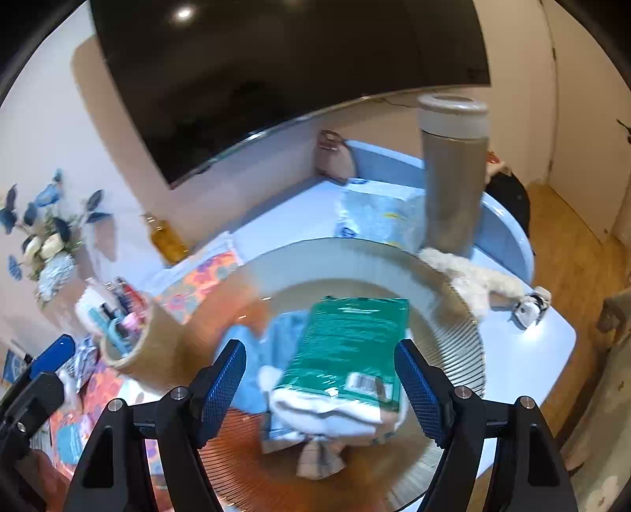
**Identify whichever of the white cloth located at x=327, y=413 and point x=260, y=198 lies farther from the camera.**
point x=260, y=198

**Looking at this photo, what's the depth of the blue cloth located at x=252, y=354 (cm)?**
23.8

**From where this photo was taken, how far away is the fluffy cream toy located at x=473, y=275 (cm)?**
21.8

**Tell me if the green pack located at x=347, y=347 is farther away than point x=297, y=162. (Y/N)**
N

